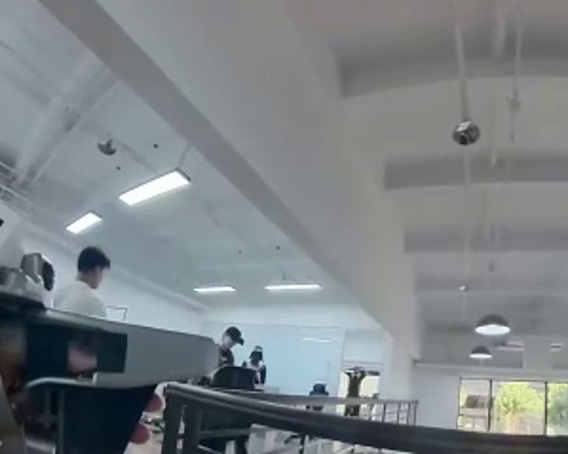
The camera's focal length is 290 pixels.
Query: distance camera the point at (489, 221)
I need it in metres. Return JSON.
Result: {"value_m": 3.541}
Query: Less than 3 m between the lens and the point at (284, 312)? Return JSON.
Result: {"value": false}
